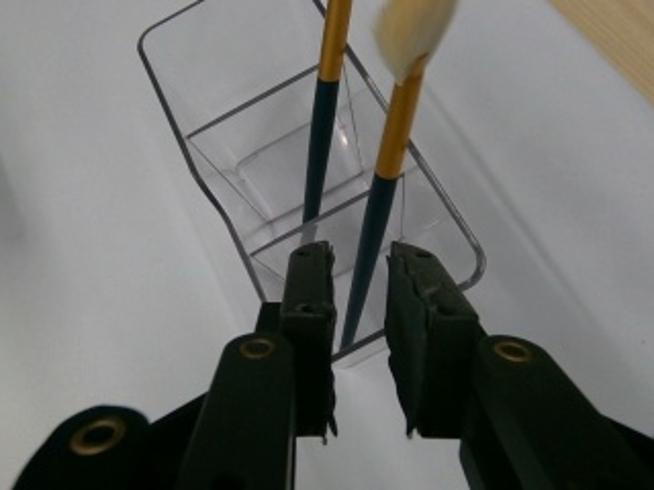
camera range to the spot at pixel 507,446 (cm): 5.6
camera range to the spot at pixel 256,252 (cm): 14.3
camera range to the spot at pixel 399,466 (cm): 19.8
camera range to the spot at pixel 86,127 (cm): 27.3
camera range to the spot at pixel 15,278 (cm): 25.3
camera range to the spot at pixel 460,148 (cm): 23.4
